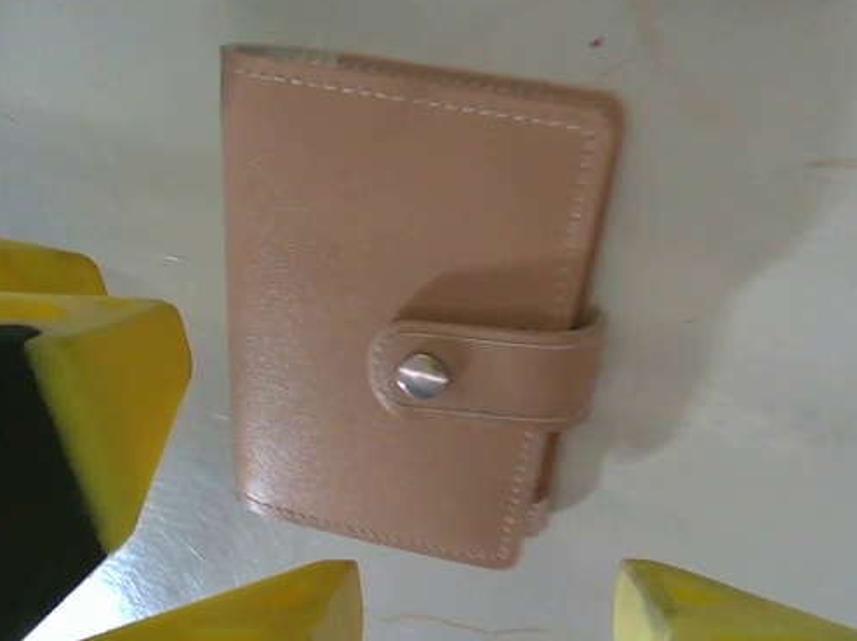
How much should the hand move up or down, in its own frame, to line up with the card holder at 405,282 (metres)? 0.025 metres up
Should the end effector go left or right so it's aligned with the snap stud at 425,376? Left
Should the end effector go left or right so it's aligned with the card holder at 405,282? Left
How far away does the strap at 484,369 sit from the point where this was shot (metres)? 0.131 metres
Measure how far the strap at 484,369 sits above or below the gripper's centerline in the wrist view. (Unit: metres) 0.010 metres up
